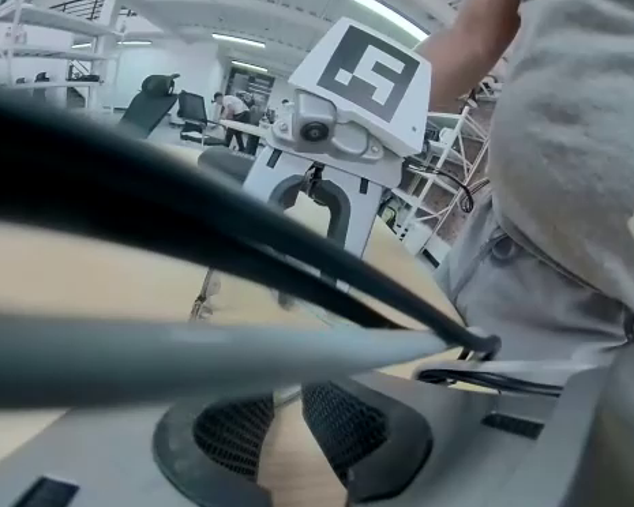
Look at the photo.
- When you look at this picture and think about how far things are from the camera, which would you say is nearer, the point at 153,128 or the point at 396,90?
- the point at 396,90
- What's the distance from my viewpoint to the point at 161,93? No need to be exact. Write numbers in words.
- thirty-five inches
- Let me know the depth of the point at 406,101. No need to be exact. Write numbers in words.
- four inches
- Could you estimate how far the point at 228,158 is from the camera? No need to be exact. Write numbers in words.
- eleven inches
